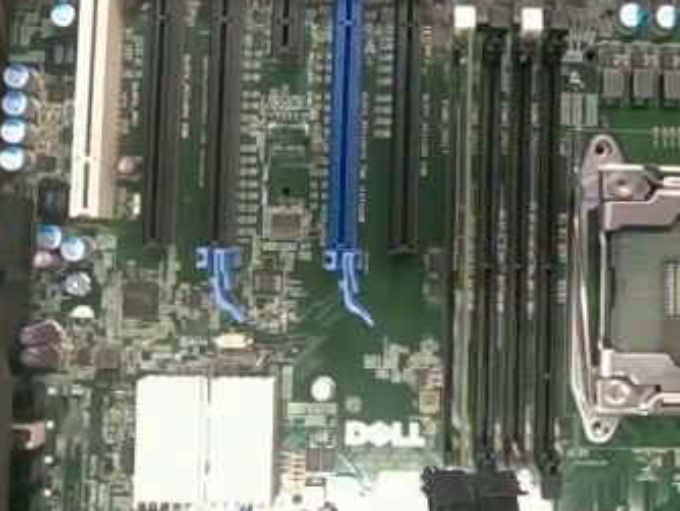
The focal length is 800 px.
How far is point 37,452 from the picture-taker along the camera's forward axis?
0.28 m

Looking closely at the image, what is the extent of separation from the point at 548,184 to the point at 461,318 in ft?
0.18

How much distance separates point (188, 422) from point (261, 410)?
0.02 metres

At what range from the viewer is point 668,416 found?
0.872 ft

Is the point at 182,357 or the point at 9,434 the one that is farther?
the point at 182,357

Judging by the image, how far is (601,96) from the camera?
0.864 feet

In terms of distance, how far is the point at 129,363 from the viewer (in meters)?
0.28

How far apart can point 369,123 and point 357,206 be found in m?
0.03

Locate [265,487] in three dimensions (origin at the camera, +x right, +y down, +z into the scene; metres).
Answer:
(-0.023, 0.075, 0.269)

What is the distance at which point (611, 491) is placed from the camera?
0.27 meters

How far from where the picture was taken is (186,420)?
271 mm

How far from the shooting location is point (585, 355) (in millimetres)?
266

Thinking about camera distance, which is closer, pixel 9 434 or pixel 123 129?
pixel 9 434

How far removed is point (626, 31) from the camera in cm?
26.3

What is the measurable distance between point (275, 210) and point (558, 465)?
129 millimetres

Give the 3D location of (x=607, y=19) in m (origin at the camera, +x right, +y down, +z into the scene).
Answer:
(0.093, -0.082, 0.266)

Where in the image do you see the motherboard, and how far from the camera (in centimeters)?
(294, 371), 27.7 centimeters
